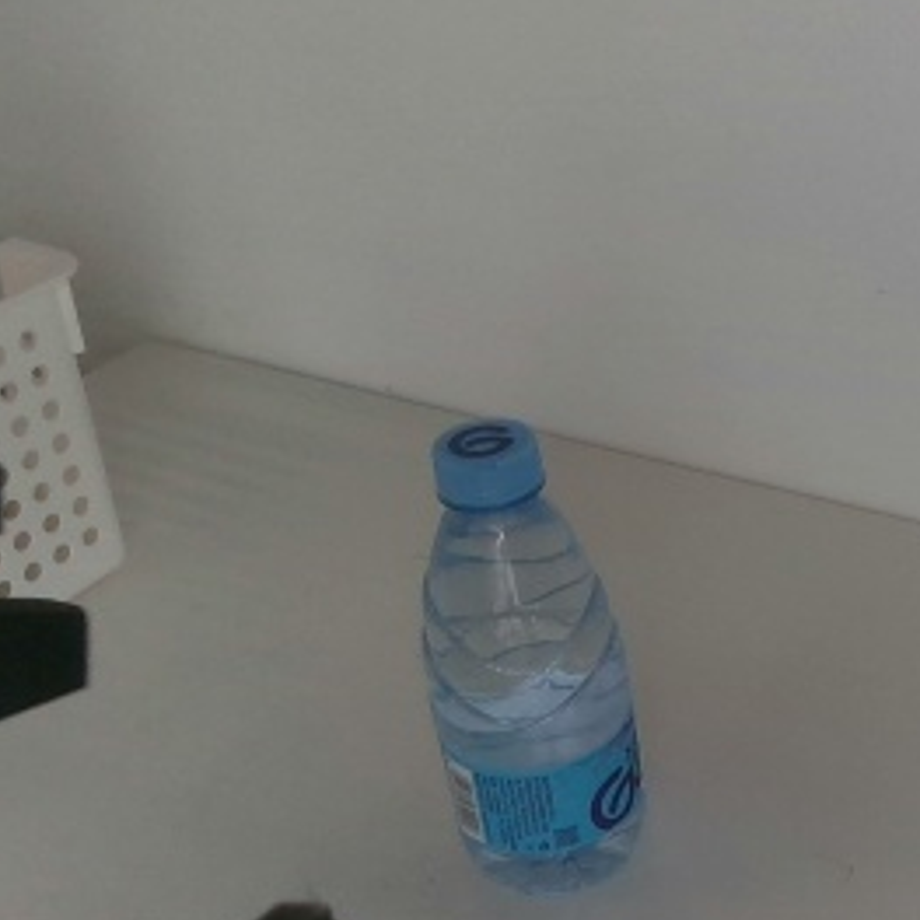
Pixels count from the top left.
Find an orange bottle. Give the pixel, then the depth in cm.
No orange bottle in this image.
Is the bottle's width under 3 cm? Reply YES or NO.
NO.
